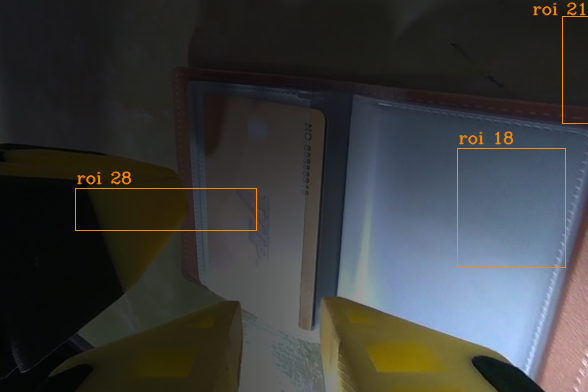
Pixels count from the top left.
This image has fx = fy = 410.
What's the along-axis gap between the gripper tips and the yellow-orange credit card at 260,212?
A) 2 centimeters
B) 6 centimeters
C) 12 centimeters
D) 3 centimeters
B
